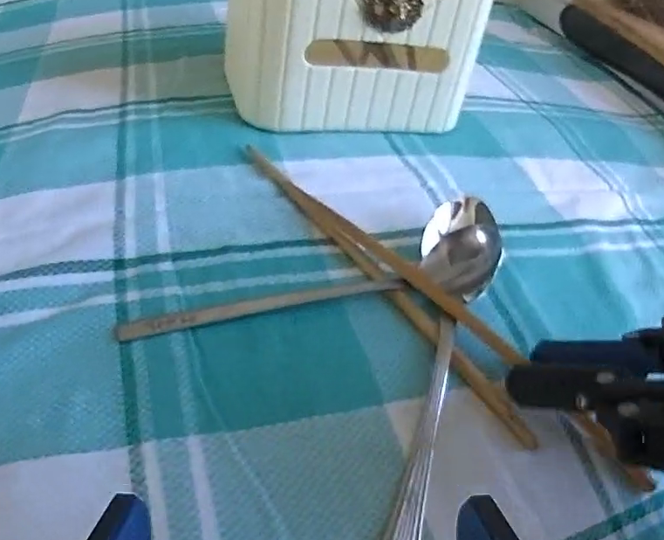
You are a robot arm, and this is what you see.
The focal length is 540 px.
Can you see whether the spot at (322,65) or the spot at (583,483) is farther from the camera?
the spot at (322,65)
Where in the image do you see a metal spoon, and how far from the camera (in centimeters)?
(457,248), 24.5 cm
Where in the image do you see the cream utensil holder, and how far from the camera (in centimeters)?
(356,47), 31.6 cm
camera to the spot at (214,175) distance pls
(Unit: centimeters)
approximately 29.9 cm
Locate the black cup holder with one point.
I can't find the black cup holder in this picture.
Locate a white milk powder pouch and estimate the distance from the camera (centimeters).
I don't see a white milk powder pouch.
